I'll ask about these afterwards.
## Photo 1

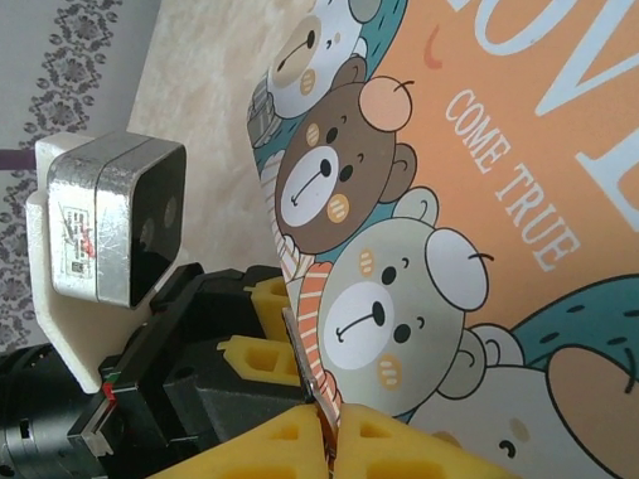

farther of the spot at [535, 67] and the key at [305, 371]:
key at [305, 371]
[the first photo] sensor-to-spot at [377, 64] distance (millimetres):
130
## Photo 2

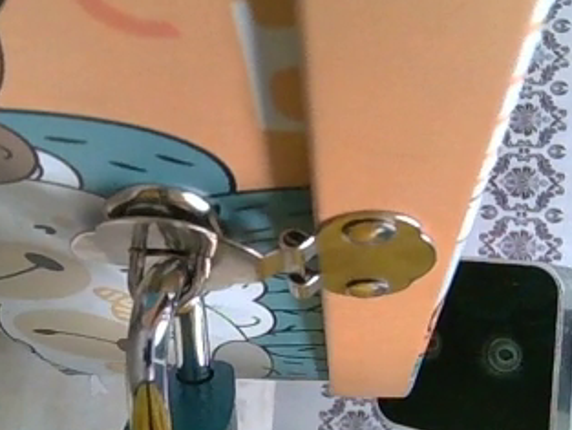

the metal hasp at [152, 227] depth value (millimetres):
71
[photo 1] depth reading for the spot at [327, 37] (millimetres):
154
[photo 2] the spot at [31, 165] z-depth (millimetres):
65
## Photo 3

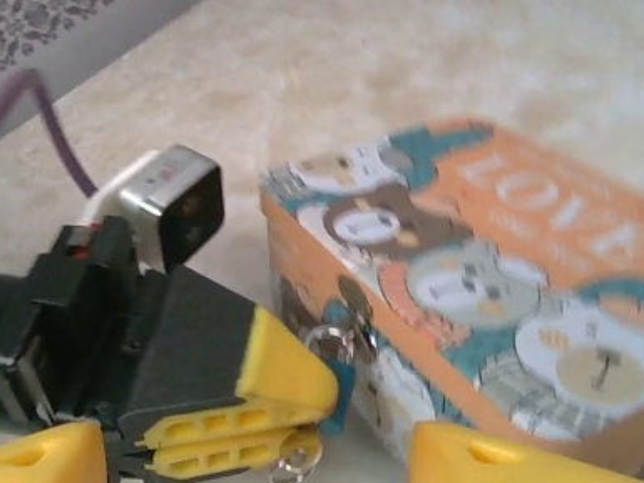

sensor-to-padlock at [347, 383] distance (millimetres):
233
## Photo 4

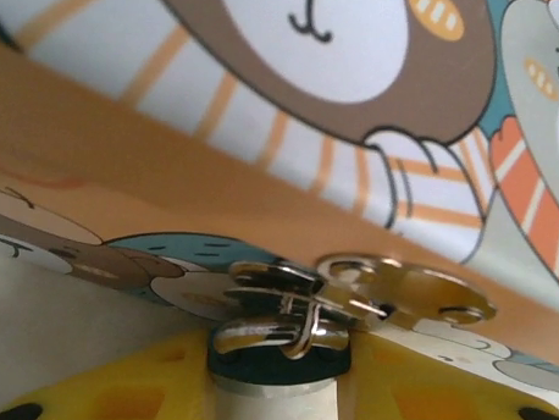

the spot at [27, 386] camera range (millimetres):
85
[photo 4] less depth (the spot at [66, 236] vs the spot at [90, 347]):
spot at [66, 236]
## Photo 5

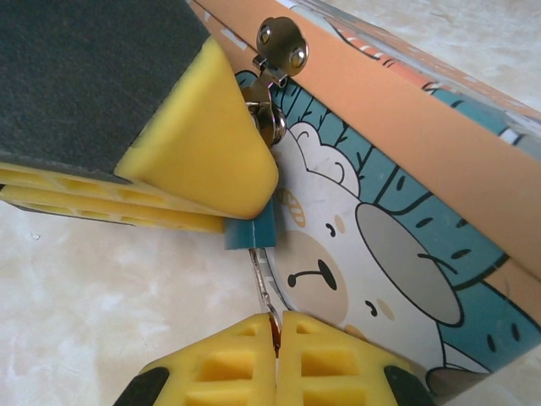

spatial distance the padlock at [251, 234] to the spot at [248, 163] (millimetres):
20
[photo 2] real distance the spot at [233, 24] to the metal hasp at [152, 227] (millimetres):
28
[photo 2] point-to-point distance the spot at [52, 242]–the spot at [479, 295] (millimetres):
116
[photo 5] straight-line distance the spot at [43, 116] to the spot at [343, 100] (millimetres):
60
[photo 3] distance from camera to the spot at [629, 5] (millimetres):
520
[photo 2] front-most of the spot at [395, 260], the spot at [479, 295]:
spot at [395, 260]
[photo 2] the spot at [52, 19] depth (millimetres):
47
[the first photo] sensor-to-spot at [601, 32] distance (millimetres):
82
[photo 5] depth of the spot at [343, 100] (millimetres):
77
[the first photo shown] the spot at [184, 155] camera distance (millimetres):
158
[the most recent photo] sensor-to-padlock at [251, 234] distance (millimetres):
89
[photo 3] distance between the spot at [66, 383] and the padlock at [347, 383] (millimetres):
94
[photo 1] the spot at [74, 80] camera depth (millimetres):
660
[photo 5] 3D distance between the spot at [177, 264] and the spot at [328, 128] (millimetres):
128
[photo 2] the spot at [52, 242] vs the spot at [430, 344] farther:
spot at [430, 344]
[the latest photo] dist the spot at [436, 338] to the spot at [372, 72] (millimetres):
57
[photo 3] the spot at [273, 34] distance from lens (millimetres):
657
